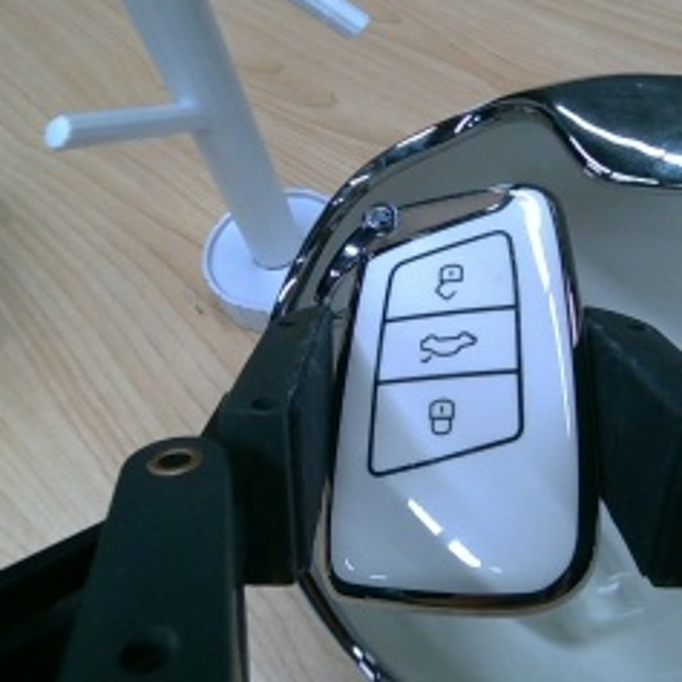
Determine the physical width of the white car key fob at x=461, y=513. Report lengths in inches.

About 1.4 in.

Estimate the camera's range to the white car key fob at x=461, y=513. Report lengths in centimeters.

About 8.9 cm.

